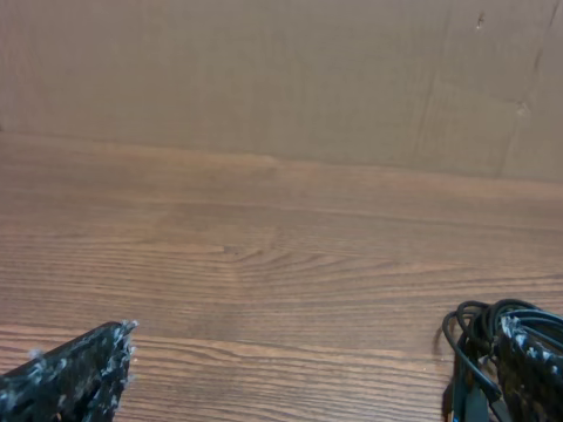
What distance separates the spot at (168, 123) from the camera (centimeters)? Approx. 60.7 centimeters.
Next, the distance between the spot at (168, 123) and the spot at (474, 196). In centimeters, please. Approx. 47.4 centimeters.
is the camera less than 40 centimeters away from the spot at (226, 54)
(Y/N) N.
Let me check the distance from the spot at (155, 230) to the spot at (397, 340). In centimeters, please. Approx. 27.6 centimeters.
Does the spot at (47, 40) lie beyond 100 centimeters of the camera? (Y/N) N.
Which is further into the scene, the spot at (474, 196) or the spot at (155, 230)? The spot at (474, 196).
